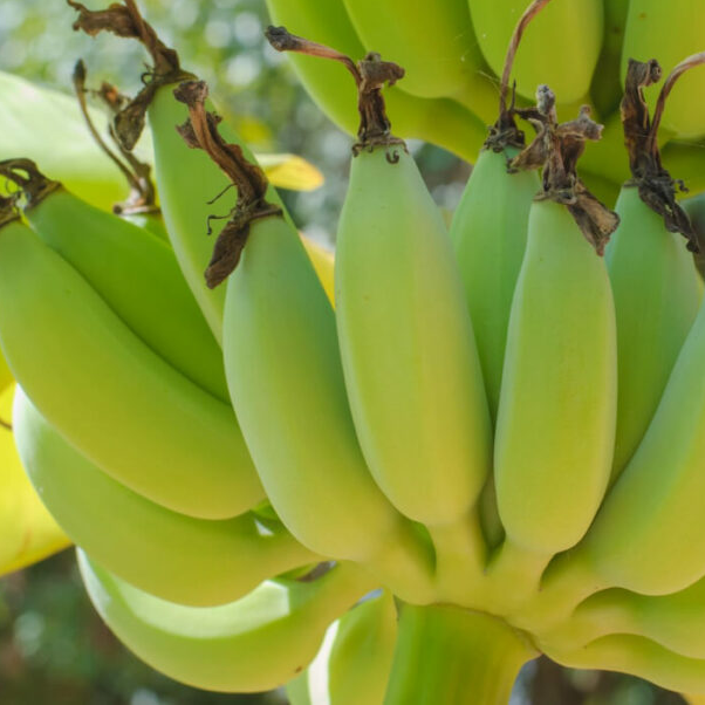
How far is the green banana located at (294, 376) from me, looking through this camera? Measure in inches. About 20in
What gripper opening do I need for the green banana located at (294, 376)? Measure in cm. About 3cm
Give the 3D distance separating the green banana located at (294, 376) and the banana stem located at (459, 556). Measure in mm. About 78mm
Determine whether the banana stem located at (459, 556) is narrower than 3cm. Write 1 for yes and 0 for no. 1
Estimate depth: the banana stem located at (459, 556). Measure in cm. About 55cm
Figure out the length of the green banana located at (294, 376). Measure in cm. About 16cm
